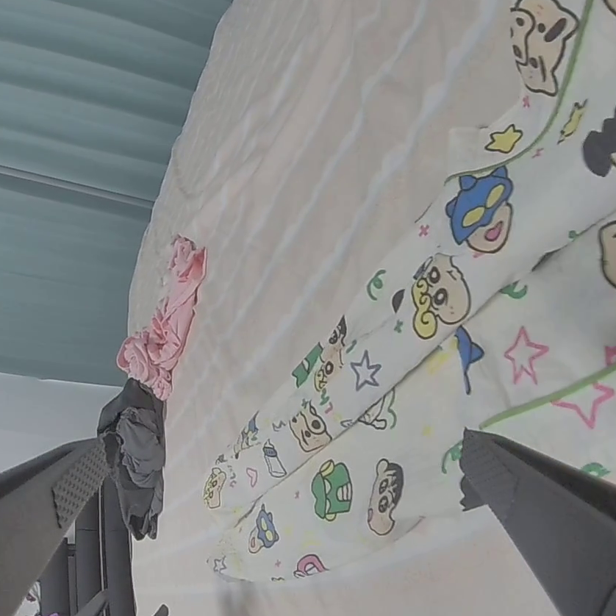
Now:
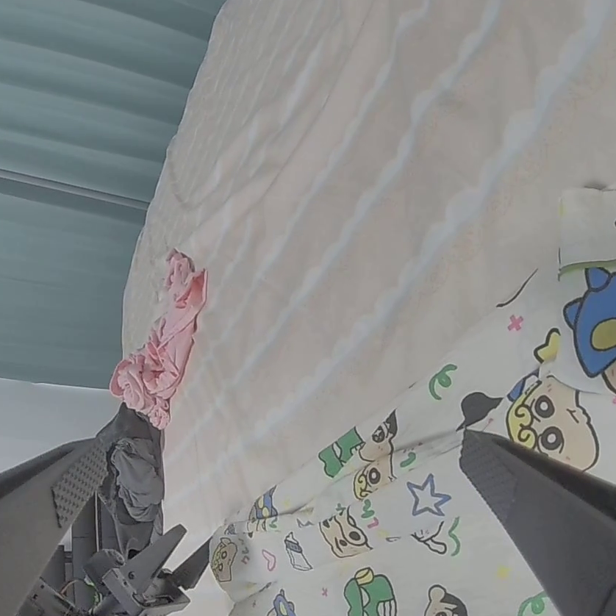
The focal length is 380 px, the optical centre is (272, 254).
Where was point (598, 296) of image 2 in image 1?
[468, 194]
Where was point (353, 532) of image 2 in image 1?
[315, 420]
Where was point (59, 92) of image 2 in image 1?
[70, 96]
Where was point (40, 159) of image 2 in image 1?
[51, 159]
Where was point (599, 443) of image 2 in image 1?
[470, 292]
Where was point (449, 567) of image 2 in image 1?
[390, 439]
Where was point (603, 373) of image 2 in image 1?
[466, 240]
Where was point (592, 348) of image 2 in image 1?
[461, 227]
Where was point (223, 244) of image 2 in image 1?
[221, 222]
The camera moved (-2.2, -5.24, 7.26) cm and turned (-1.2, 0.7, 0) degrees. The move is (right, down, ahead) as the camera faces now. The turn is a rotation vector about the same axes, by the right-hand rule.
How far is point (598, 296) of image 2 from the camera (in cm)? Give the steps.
In image 1: (468, 194)
Lens distortion: too large to triangulate
Depth ~ 11.8 cm
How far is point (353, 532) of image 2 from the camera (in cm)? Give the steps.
In image 1: (315, 420)
Lens distortion: too large to triangulate
Depth ~ 20.1 cm
